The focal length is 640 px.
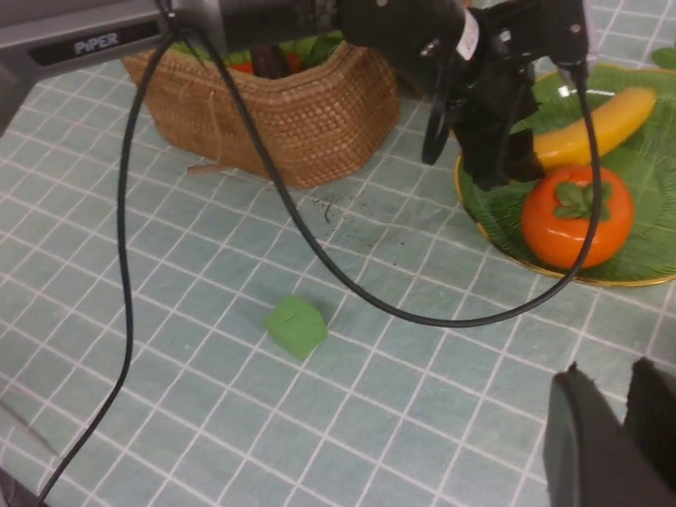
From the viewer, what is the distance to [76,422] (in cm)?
54.8

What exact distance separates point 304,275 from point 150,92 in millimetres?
255

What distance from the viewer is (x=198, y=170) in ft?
2.28

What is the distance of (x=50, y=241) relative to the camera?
689 millimetres

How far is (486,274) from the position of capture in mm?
543

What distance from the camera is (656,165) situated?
57.4 cm

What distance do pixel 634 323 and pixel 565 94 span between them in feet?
0.78

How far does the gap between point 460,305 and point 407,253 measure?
0.07 meters

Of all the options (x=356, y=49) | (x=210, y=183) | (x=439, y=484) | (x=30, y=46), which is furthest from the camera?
(x=210, y=183)

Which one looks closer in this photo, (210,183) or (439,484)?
(439,484)

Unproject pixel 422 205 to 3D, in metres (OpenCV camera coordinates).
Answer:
(0.080, -0.046, 0.603)

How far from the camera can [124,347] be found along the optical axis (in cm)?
58.5

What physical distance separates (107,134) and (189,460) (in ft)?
1.44

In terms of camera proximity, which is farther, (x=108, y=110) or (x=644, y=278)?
(x=108, y=110)

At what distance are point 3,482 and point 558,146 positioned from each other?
564mm

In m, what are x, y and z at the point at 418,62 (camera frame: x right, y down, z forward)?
(0.051, -0.121, 0.405)

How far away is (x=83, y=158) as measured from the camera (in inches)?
29.98

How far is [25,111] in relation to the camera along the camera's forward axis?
33.59 inches

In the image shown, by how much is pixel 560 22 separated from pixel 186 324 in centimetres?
39.3

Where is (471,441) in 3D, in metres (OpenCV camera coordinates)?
(0.098, 0.138, 0.465)

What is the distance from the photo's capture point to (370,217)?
60.8 centimetres

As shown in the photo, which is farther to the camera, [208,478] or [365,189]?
[365,189]

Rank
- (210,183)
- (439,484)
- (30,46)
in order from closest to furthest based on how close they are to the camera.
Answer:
(30,46)
(439,484)
(210,183)
